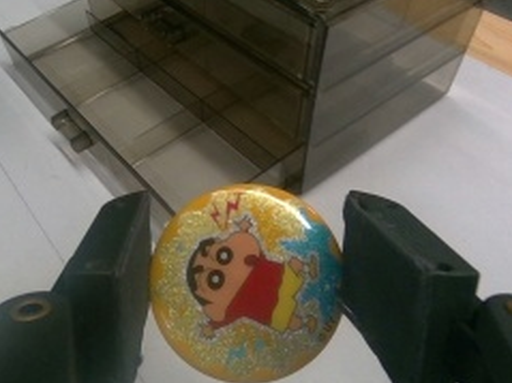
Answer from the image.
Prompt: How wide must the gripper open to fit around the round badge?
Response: 0.036 m

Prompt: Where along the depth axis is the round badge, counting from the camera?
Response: 0.085 m

